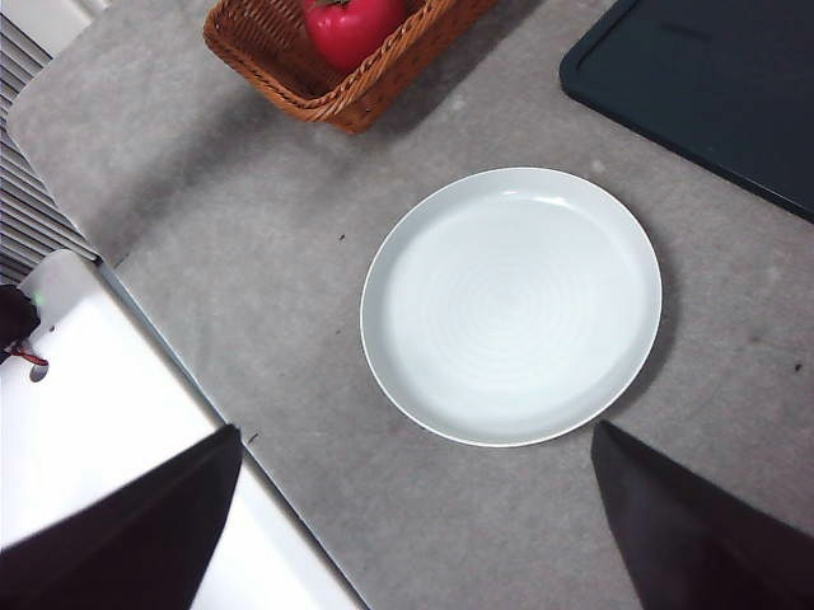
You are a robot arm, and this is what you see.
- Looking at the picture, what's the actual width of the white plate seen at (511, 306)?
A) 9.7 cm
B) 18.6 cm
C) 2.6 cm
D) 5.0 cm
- B
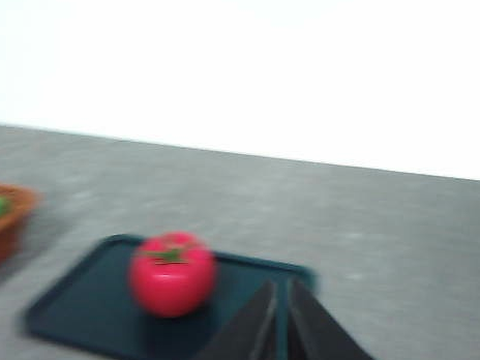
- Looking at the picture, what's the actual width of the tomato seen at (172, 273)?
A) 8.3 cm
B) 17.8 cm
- A
